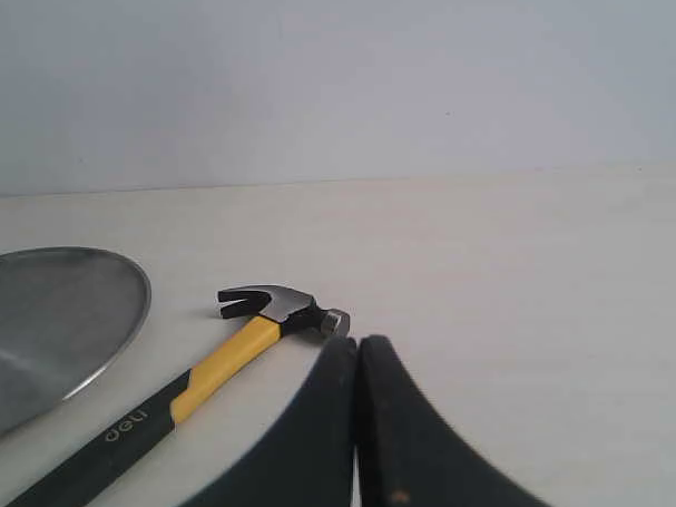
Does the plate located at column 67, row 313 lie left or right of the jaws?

left

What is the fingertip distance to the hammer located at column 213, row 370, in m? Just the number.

0.282

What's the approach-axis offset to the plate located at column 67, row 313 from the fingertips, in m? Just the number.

0.313

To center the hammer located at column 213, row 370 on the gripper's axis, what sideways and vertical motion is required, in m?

left 0.096; down 0.152

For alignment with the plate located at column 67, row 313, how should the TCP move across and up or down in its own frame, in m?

left 0.240; down 0.161

